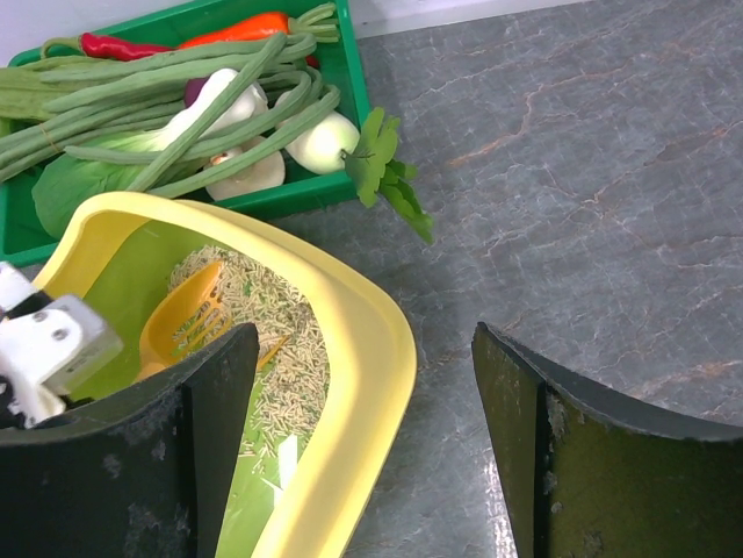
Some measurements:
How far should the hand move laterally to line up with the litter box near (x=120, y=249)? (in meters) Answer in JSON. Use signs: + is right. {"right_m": -0.187}
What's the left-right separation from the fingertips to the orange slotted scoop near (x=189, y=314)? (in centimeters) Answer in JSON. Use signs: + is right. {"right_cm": -15.3}
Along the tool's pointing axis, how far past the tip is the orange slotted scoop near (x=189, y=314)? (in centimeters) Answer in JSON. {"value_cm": 14.9}
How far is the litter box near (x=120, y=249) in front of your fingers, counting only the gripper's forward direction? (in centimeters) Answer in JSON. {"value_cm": 15.9}
